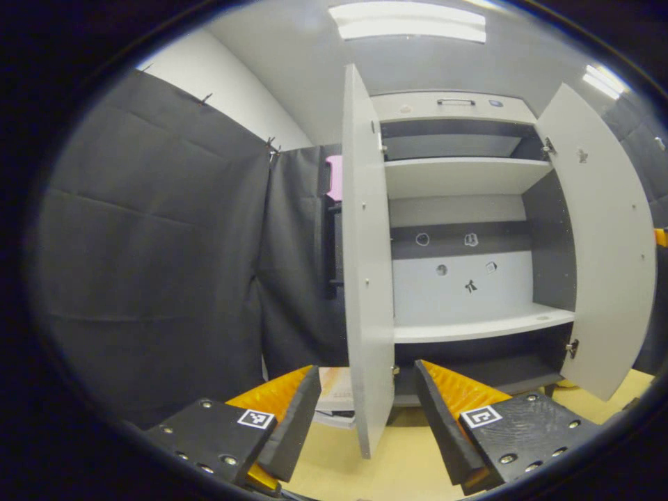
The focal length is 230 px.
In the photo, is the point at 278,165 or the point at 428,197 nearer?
the point at 428,197

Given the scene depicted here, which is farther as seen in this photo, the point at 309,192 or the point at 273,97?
the point at 273,97

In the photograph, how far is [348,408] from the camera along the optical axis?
0.48 meters

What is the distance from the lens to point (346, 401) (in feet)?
1.59

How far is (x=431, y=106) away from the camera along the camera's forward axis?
48.0 cm

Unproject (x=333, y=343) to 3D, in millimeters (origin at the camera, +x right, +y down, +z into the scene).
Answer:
(-12, 473, 923)

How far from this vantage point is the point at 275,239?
1.10 m

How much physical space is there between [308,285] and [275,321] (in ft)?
0.89

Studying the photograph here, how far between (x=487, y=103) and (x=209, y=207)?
1136mm

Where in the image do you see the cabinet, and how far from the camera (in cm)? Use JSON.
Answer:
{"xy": [467, 243], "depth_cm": 65.4}

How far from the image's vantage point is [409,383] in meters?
0.48

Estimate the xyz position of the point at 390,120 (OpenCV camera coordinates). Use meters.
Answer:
(0.149, -0.429, 0.524)

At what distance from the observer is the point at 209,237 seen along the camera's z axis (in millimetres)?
834

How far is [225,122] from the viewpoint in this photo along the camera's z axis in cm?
93.4

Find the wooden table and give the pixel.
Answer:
(397, 474)

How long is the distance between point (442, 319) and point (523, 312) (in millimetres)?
282

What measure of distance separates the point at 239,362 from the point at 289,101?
2.94m

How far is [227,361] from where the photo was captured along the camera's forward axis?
2.442ft

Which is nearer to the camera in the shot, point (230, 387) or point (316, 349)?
point (230, 387)
